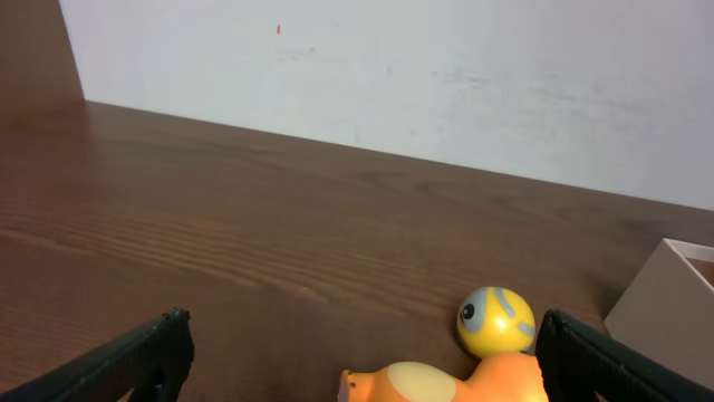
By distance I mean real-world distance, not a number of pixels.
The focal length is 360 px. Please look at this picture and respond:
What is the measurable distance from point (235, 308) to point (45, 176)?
1.075ft

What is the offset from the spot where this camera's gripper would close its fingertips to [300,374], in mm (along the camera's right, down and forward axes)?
(-42, 92, 168)

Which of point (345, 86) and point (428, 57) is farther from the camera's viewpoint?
point (345, 86)

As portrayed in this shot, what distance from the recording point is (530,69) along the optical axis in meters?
0.522

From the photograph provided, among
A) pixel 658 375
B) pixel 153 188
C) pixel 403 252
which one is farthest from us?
pixel 153 188

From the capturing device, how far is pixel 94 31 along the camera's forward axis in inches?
23.15

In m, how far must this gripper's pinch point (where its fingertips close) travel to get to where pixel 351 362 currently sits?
0.203

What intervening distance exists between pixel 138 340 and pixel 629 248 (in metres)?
0.557

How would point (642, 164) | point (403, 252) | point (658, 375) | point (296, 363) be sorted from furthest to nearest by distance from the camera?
point (642, 164), point (403, 252), point (296, 363), point (658, 375)

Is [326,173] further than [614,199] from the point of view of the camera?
No

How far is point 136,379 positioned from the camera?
7.5cm

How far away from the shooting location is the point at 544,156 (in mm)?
585

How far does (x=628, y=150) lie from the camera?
1.842 feet

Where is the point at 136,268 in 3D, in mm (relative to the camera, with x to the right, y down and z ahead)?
(-204, 60, 329)

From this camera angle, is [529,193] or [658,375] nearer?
[658,375]

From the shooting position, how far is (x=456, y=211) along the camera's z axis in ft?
1.592

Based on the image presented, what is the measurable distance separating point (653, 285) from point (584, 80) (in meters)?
0.352

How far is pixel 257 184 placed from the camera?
1.576ft

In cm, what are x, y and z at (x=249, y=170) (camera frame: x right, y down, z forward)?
(-15.5, -4.5, 51.0)

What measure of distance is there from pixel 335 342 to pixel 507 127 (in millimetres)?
441

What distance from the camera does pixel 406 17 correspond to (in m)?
0.511

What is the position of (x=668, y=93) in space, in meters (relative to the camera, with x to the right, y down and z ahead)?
(0.442, -0.156, 0.513)

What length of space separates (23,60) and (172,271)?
48.7 centimetres

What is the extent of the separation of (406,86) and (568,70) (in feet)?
0.760

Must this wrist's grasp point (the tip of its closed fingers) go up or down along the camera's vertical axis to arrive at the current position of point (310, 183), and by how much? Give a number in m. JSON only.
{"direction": "up", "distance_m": 0.059}

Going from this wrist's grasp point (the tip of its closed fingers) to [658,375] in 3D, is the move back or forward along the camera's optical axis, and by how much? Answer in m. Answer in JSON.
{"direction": "back", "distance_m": 0.033}

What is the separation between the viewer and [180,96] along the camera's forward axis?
2.047 feet
